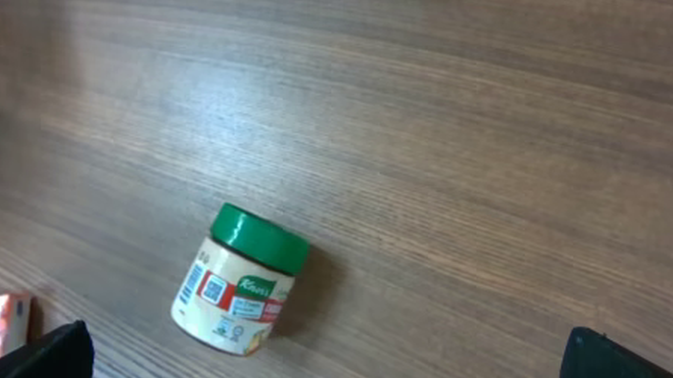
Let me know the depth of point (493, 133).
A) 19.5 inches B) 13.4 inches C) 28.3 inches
B
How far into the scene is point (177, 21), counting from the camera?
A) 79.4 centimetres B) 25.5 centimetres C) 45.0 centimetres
C
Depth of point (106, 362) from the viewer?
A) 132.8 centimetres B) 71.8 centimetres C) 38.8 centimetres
C
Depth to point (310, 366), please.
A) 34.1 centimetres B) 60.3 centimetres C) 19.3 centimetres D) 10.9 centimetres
A
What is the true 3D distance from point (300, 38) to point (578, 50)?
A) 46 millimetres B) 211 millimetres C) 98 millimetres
B
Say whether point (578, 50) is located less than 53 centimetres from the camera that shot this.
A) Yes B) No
A
